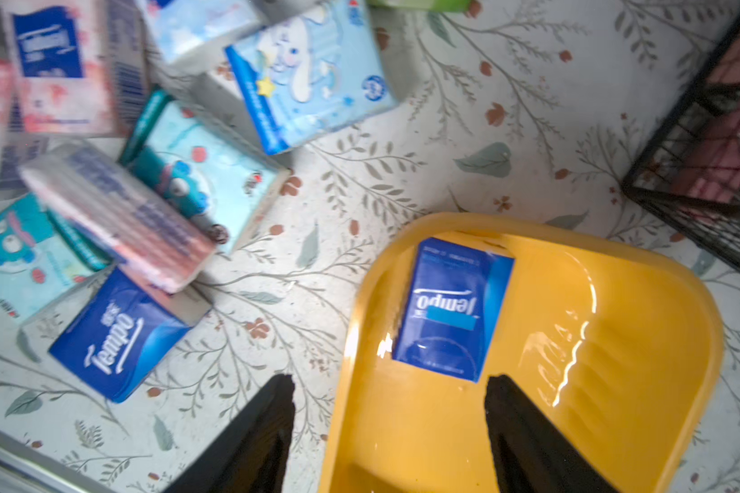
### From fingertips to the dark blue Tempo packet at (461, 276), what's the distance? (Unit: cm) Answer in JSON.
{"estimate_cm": 7.8}

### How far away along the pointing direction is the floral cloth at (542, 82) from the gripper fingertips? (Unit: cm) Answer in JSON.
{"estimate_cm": 13.0}

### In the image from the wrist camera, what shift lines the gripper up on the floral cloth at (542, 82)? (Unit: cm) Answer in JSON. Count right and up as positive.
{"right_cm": 8.6, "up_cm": 7.5}

